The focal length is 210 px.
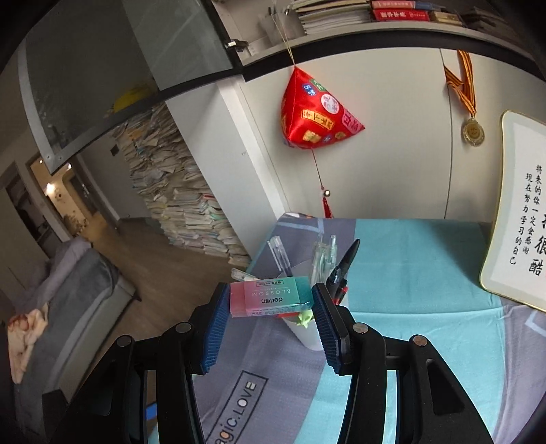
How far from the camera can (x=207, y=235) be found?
3.876ft

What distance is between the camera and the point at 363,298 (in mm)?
254

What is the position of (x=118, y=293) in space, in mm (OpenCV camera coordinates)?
(-989, 387, 1065)

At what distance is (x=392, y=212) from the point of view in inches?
21.37

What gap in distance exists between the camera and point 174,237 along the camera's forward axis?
1.476m

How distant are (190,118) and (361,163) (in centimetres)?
50.8

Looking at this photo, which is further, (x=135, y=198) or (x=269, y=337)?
(x=135, y=198)

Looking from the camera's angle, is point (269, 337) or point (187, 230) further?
point (187, 230)

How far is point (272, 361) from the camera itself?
9.15 inches

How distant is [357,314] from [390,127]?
0.412m

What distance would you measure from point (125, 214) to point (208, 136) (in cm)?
307.5

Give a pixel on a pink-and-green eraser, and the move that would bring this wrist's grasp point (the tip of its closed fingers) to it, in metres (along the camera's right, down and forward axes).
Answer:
[271,296], offset (-0.001, -0.001, -0.014)

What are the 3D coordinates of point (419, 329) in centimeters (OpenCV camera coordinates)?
(17.8, 11.5, 18.8)

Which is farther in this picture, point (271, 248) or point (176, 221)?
point (176, 221)

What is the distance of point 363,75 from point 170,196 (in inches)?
44.11

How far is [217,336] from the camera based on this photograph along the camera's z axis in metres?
0.085

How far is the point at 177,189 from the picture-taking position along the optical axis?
101.4 cm

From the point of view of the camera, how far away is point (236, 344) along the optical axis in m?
0.267
